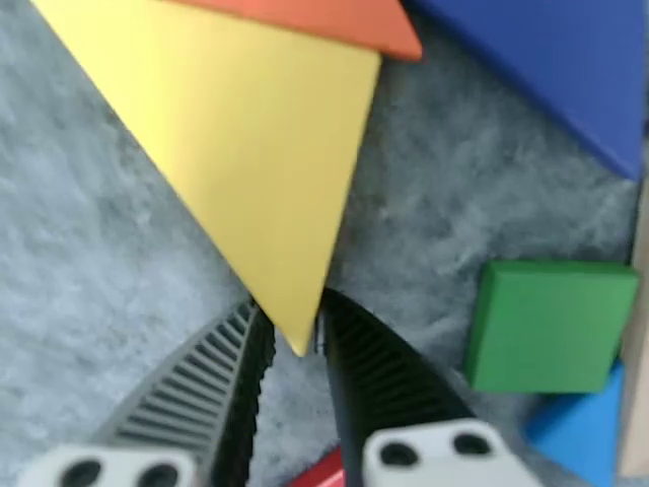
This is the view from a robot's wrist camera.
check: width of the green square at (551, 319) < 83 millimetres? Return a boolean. true
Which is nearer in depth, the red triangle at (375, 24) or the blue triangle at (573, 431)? red triangle
